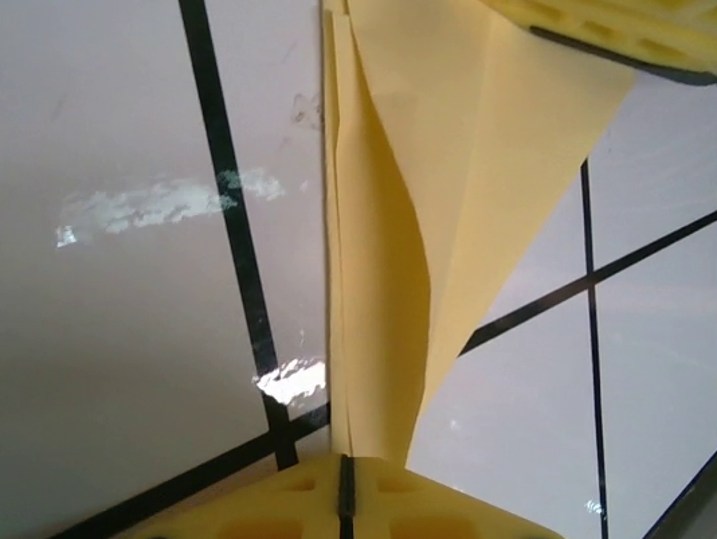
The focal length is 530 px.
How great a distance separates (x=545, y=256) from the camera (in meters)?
0.132

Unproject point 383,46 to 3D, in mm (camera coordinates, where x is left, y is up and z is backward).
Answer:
(-4, 39, -95)

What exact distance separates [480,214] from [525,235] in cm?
1.7

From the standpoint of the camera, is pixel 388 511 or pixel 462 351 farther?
pixel 462 351

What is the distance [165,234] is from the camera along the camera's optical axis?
0.239 ft

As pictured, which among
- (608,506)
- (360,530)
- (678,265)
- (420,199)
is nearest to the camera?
(360,530)

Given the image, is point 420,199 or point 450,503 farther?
point 420,199

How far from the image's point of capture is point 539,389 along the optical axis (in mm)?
134

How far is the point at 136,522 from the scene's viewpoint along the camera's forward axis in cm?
7.2

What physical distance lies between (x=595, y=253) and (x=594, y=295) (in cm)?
1.2

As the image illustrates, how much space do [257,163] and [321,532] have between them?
5.3cm

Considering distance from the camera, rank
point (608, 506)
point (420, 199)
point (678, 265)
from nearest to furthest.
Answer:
point (420, 199) < point (608, 506) < point (678, 265)

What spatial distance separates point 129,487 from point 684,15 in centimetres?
10.5

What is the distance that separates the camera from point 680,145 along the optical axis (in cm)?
17.8

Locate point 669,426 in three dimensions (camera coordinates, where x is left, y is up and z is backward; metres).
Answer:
(-0.110, -0.056, -0.189)

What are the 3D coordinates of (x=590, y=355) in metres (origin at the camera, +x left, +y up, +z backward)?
(-0.065, -0.024, -0.150)

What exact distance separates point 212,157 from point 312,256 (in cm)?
2.3

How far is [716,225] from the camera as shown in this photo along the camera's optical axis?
0.204 meters

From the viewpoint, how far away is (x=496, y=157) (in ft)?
0.387

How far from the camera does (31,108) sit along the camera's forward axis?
62 millimetres

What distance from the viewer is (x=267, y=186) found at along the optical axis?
0.271 feet

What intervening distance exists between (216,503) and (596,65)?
13.5 centimetres

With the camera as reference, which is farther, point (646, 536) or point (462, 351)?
point (646, 536)
